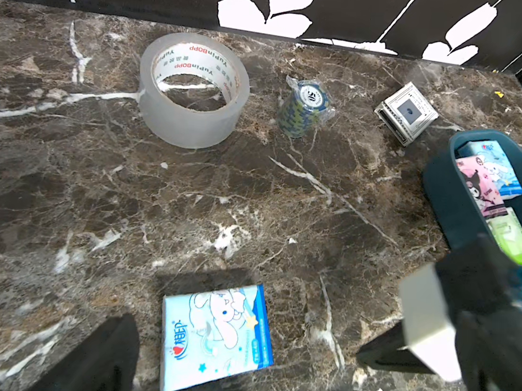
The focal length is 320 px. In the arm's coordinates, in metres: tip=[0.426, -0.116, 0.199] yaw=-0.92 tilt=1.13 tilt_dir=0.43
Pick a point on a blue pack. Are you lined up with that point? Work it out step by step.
Blue pack: at (217, 326)
Going straight down, the gripper lands at: (207, 362)
Error right in the image ≈ 0.004 m
Error up in the image ≈ 0.020 m
Image right, in the arm's axes = (cos(yaw), sin(yaw)) = (cos(-0.92), sin(-0.92)) = (0.606, -0.796)
Image up, in the arm's axes = (-sin(yaw), cos(yaw)) = (0.796, 0.606)
Move = error right × image right + error up × image up = 0.004 × (0.606, -0.796) + 0.020 × (0.796, 0.606) = (0.018, 0.009) m
Target = tip + move = (0.426, -0.116) + (0.018, 0.009) = (0.444, -0.107) m
Length of the move = √(0.018² + 0.009²) = 0.02012 m
Lined up (within 0.02 m)? 0.02012 ≥ 0.02, so no
